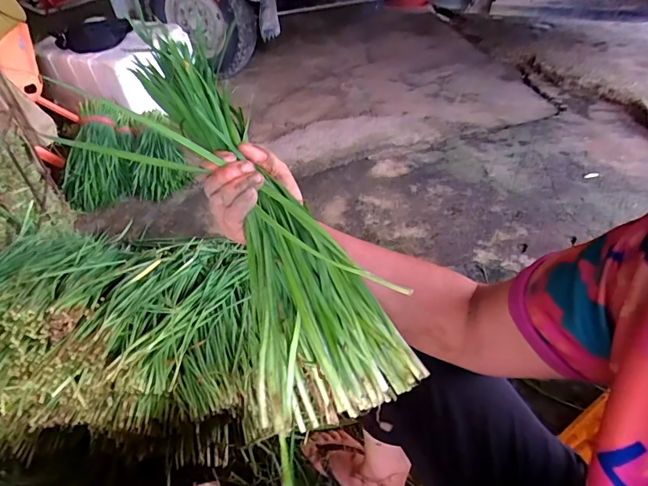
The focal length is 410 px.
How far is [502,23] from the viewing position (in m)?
1.970

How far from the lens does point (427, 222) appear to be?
118.6 cm

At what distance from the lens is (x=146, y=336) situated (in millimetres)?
656

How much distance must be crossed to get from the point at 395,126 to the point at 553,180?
0.599 m

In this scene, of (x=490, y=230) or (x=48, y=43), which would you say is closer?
(x=490, y=230)

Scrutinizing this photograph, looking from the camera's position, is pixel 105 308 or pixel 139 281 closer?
pixel 105 308

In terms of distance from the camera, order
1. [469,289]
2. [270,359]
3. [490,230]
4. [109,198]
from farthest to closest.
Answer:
[109,198] → [490,230] → [469,289] → [270,359]

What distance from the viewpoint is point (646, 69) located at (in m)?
1.602

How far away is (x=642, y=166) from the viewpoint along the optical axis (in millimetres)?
1285

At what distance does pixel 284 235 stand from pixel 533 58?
2.008m

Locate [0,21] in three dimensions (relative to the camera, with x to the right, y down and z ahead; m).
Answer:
(-0.980, -0.671, 1.237)

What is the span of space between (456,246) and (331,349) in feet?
3.007

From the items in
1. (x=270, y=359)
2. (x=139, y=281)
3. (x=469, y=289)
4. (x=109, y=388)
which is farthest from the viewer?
(x=139, y=281)

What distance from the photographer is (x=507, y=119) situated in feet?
5.220

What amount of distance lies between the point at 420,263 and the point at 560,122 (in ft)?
4.712

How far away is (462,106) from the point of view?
1678 mm

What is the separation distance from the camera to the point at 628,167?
4.262 ft

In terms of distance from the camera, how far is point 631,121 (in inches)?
56.77

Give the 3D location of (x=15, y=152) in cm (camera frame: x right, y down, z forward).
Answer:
(-80.6, -23.7, 106.6)

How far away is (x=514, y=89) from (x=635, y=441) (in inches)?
71.83

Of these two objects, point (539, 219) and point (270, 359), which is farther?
point (539, 219)

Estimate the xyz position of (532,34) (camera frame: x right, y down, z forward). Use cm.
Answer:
(99.2, -99.0, 194.2)

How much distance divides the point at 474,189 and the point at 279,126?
2.612ft
